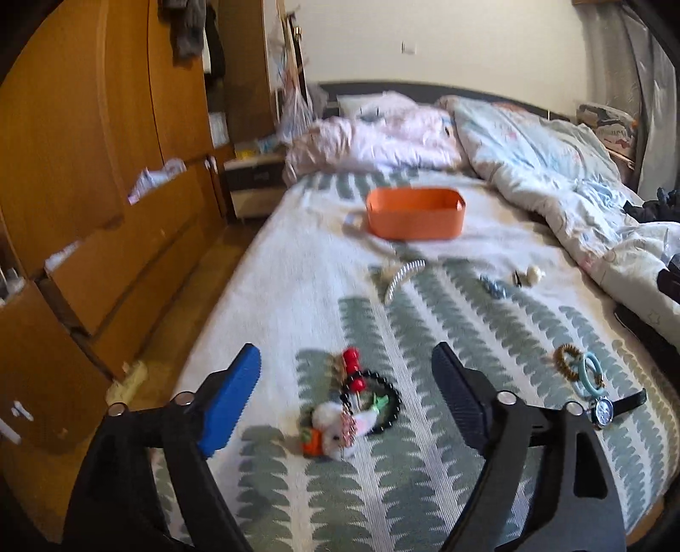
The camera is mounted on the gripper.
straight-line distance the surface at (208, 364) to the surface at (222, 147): 1.615 meters
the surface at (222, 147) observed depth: 1.444 meters
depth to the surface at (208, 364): 0.296 meters
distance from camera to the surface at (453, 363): 0.091 meters
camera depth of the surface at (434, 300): 0.363 meters
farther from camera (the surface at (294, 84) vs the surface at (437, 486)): the surface at (294, 84)
